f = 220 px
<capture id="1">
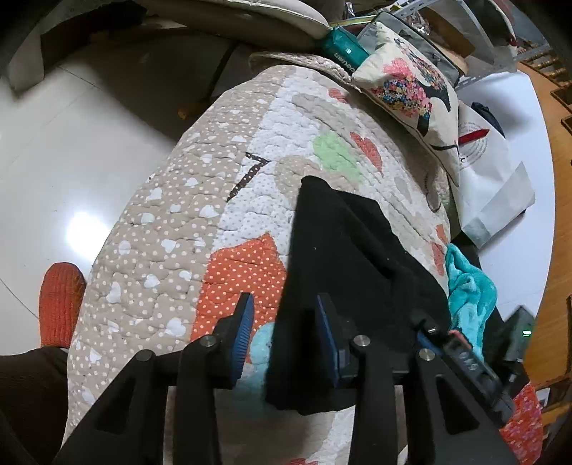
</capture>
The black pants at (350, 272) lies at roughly 19.5 centimeters from the camera.
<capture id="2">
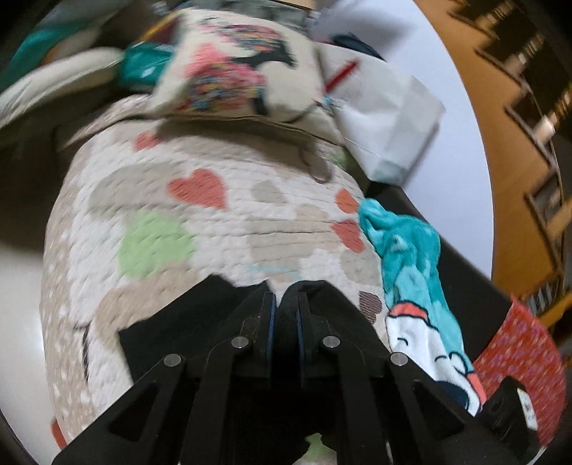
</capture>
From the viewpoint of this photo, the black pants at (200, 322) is 18.6 centimeters away.
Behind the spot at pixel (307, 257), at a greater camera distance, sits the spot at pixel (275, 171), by 5.7 centimeters.
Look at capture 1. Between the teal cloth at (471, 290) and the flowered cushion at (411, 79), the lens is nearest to the flowered cushion.
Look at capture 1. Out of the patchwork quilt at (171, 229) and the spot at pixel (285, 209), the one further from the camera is the spot at pixel (285, 209).
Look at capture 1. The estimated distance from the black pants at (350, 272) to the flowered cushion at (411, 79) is 43.1 centimeters.
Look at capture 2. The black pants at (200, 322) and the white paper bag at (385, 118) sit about 59.4 centimeters from each other.
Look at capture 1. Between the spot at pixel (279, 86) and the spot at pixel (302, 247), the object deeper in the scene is the spot at pixel (279, 86).
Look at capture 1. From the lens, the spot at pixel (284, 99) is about 26.4 centimeters away.
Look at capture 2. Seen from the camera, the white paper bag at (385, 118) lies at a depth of 46.6 centimeters.
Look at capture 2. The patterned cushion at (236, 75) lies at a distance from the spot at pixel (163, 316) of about 34.8 centimeters.
